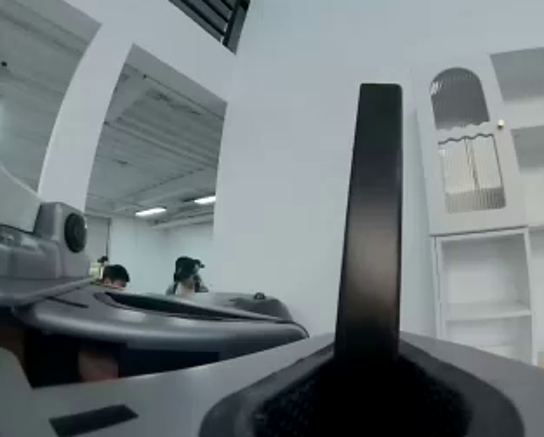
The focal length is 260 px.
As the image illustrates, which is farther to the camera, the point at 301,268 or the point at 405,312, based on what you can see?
the point at 301,268

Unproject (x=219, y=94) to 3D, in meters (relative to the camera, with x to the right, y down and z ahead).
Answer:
(-0.432, -0.909, 1.960)

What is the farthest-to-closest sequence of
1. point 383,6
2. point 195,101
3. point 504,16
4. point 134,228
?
point 134,228
point 195,101
point 383,6
point 504,16

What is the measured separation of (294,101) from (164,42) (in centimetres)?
98.8

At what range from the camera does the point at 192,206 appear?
5.00m

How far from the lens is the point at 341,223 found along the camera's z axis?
3.870 feet

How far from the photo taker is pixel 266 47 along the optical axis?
179.9 centimetres

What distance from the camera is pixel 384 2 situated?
1.17 m

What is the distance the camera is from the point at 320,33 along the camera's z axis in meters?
1.46

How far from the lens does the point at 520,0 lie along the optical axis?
63.3 cm

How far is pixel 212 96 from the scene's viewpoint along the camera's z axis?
77.06 inches

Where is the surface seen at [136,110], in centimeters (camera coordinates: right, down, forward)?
(-121.8, -88.4, 225.1)

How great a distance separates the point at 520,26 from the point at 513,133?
0.68 m

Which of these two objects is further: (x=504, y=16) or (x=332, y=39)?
(x=332, y=39)

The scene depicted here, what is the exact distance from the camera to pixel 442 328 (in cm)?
64.1

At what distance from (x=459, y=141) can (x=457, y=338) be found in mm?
745

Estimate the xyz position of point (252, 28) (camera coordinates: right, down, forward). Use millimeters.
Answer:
(-266, -1572, 2008)

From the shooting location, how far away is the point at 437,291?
2.180ft

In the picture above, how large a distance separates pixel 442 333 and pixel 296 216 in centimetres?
88.6

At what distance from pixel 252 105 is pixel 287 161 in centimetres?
57.8

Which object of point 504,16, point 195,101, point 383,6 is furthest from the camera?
point 195,101

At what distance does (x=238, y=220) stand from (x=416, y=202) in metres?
1.05

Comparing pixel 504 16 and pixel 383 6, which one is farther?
pixel 383 6
